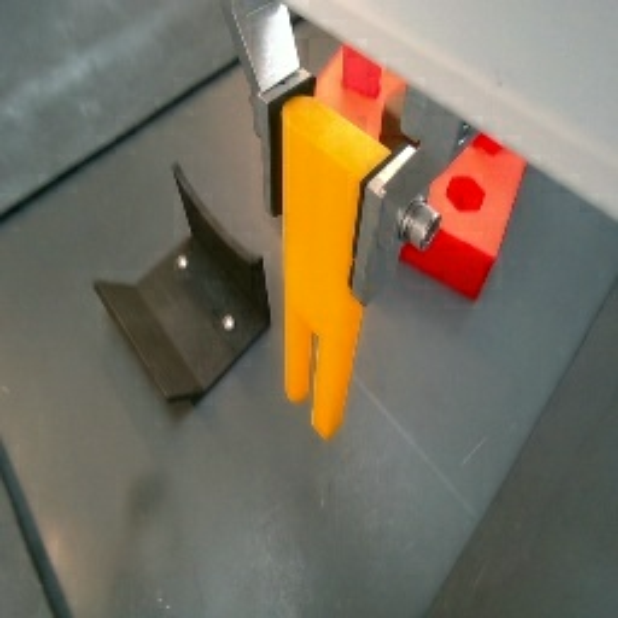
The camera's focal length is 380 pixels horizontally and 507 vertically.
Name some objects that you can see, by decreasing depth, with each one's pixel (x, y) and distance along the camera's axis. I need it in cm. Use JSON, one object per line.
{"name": "red plastic block", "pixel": [360, 76], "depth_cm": 40.6}
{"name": "red plastic block", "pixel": [476, 196], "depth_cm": 36.0}
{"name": "black metal bracket", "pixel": [189, 319], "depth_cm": 35.2}

